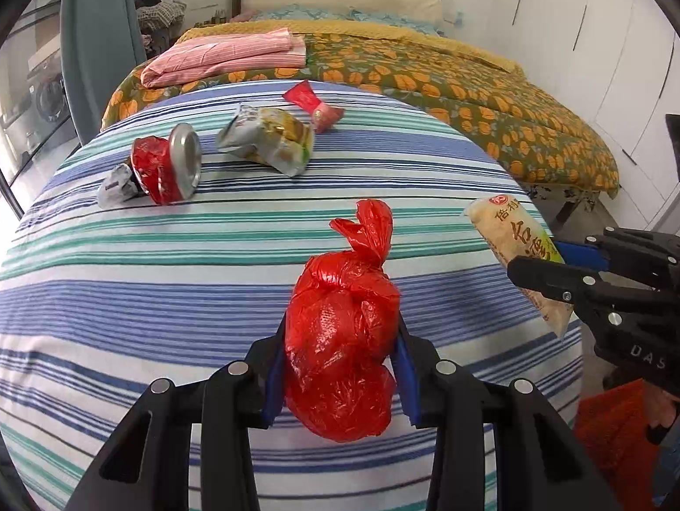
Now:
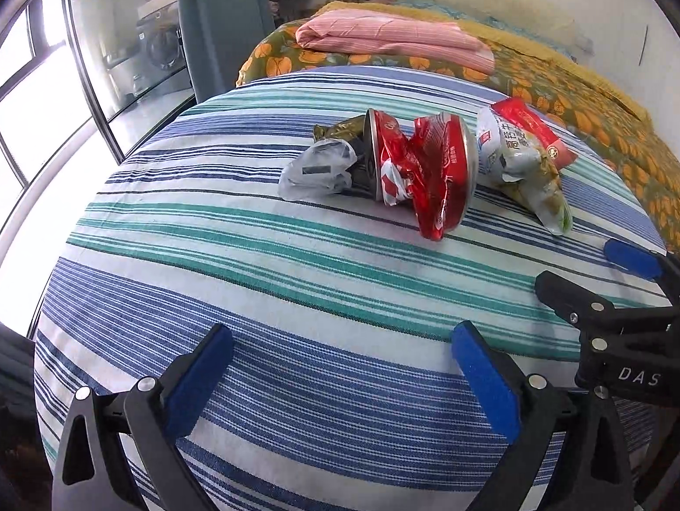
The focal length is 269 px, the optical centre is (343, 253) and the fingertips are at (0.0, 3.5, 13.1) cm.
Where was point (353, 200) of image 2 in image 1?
[142, 198]
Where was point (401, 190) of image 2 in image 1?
[144, 185]
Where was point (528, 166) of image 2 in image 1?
[252, 134]
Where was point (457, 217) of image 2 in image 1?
[173, 187]
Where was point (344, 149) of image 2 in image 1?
[125, 168]
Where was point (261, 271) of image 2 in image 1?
[93, 253]
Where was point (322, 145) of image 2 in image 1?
[116, 169]
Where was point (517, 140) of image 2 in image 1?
[246, 118]
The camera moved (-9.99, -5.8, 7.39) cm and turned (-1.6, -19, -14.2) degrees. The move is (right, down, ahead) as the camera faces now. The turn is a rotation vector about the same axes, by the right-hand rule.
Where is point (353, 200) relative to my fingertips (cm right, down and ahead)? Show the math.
In image 1: (142, 198)
Lens distortion: too large to triangulate
Depth ≈ 16.2 cm
Right of the camera = (x - centre x) * depth / focal length = (353 - 343) * 16.2 / 269 = 0.6 cm
Down from the camera = (y - centre y) * depth / focal length = (200 - 253) * 16.2 / 269 = -3.2 cm
Offset = (right, down, depth) - fingertips = (0.6, -3.2, 16.2) - (0.0, 3.5, 13.1) = (0.6, -6.7, 3.1) cm
Would the fingertips close on that exact spot? no
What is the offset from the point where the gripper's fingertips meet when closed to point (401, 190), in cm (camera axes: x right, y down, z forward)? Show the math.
In image 1: (144, 185)
Lens distortion: too large to triangulate
Depth ≈ 11.5 cm
Right of the camera ≈ 2.6 cm
Down from the camera ≈ -2.8 cm
Offset = (right, down, depth) - fingertips = (2.6, -2.8, 11.5) - (0.0, 3.5, 13.1) = (2.6, -6.3, -1.6) cm
Would the fingertips close on that exact spot? no
